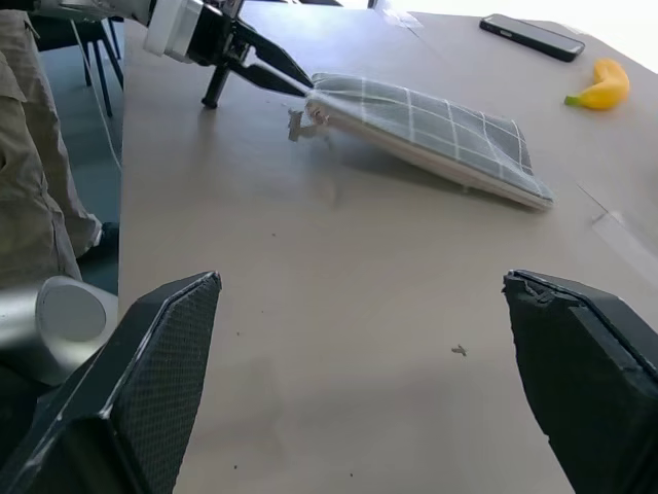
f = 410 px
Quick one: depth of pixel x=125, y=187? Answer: 30.3 centimeters.
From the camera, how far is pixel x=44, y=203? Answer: 68.9 centimeters.
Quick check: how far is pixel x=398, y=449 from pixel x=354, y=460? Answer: 2.1 centimeters.
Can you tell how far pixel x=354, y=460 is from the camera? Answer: 18.2 centimeters.
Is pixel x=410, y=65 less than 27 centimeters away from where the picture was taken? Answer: Nope.
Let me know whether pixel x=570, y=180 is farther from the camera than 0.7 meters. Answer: Nope.
